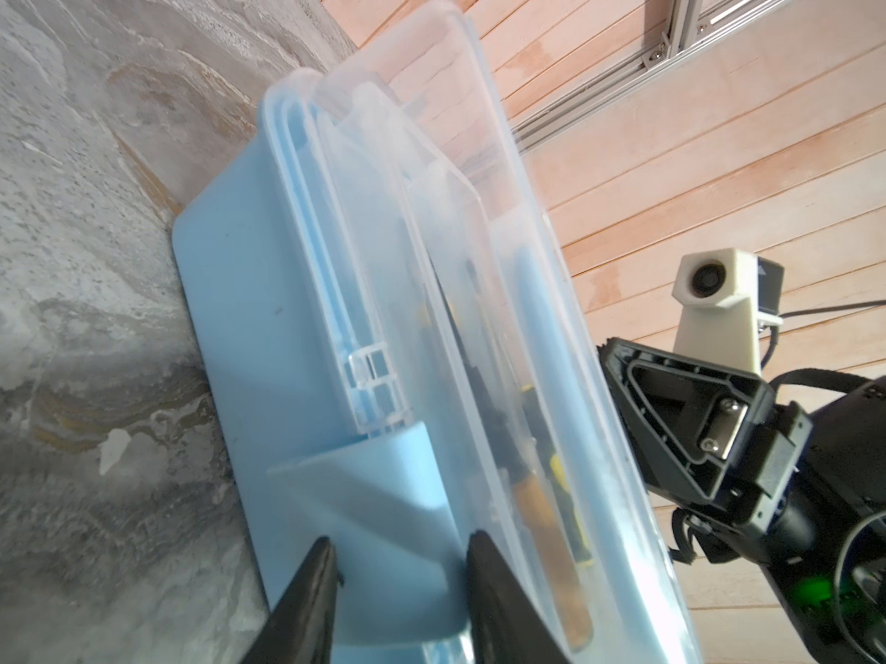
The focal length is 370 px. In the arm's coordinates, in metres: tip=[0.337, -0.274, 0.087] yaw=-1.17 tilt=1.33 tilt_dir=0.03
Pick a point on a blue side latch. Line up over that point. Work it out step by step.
Blue side latch: pixel (386, 505)
Going straight down, the gripper lands at: (397, 558)
Error right in the picture ~ -0.014 m
Error up in the picture ~ 0.007 m
Picture right, in the arm's axes = (cos(yaw), sin(yaw)) = (cos(-1.17), sin(-1.17)) = (0.390, -0.921)
Picture up, in the arm's axes = (-sin(yaw), cos(yaw)) = (0.921, 0.390)
Move = error right * picture right + error up * picture up = -0.014 * (0.390, -0.921) + 0.007 * (0.921, 0.390) = (0.001, 0.016) m
Goal = tip + move = (0.337, -0.274) + (0.001, 0.016) = (0.338, -0.258) m
Distance to move = sqrt(0.001**2 + 0.016**2) = 0.016 m
Lined up before moving (within 0.02 m)? 0.016 < 0.02, so yes
